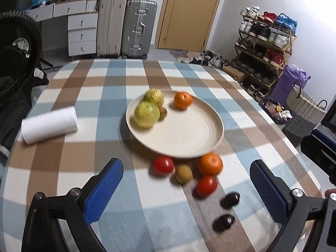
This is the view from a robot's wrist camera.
Question: Say the depth of the brown kiwi at (x=183, y=174).
(1) 246 millimetres
(2) 522 millimetres
Answer: 1

Question: To grasp the orange at (x=182, y=100), what opening width is needed?
(1) 86 millimetres
(2) 48 millimetres
Answer: 2

Question: Work out how far the small brown fruit at (x=163, y=113) is from the camera's viewpoint.
(1) 357 millimetres
(2) 656 millimetres
(3) 194 millimetres
(4) 1206 millimetres
Answer: 1

